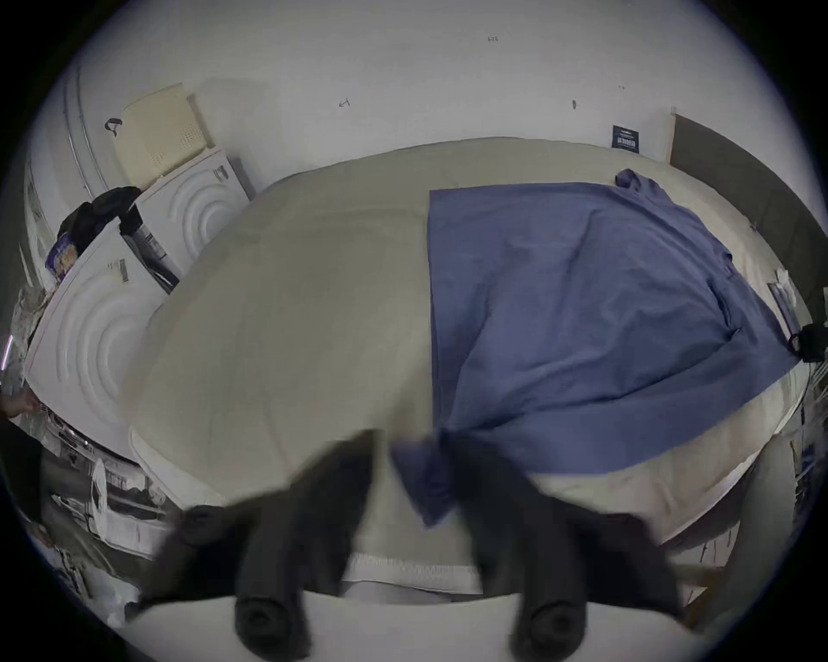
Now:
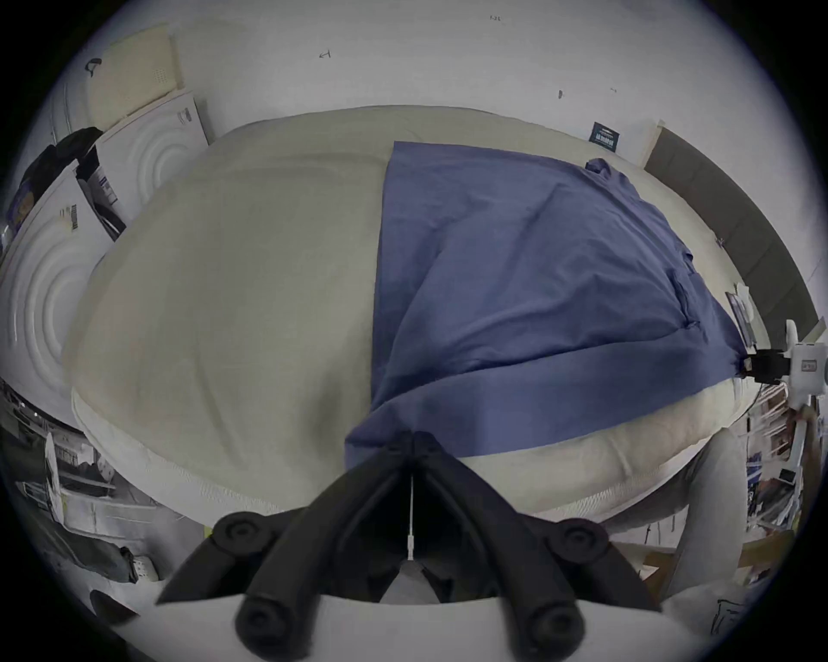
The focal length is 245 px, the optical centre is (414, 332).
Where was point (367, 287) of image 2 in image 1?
[422, 351]
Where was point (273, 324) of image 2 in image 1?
[337, 388]
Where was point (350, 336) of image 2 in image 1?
[410, 399]
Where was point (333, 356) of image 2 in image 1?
[395, 418]
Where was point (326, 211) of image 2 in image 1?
[376, 274]
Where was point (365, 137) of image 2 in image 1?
[401, 188]
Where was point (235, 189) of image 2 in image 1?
[284, 250]
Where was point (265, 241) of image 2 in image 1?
[321, 306]
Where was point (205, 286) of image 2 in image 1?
[268, 349]
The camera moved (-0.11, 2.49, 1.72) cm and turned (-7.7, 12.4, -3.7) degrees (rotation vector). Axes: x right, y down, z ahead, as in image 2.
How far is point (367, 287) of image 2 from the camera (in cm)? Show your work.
Match in image 1: (422, 351)
Lens distortion: small
Corrected for the turn = (422, 351) rotated by (7.7, -12.4, 3.7) degrees = (368, 317)
Shift in y = 317 − 287 = 30 px
Pixels from centre = 317 − 332 = -15 px
Depth = (focal length × move down − pixels from centre × move ahead) / shift = (245 × 2.49 − (-15) × 1.72) / 30 = (610.05 − (-25.8)) / 30 = 635.85 / 30 = 21.2 cm
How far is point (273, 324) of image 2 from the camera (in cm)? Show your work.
Match in image 1: (337, 388)
Lens distortion: too large to triangulate
Depth by eye ≈ 18.5 cm
